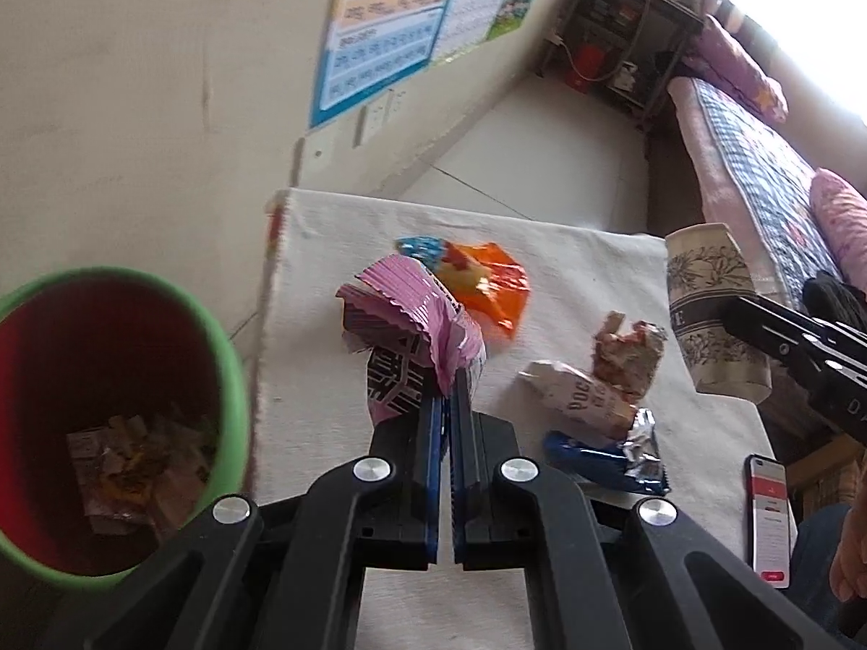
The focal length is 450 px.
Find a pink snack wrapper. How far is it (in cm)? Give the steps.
Position in the image: (401, 314)
Endpoints: (386, 256), (426, 376)
Size in the image = √((426 − 386)² + (376 − 256)²) = 126 px
Real size ≈ 3.5 cm
Depth = focal length × real size / size in the image = 450 × 3.5 / 126 = 12.5 cm
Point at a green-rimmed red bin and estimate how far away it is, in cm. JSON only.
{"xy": [84, 347], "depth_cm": 29.4}
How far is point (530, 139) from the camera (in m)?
1.64
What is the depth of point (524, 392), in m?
0.36
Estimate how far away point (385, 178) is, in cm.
102.4
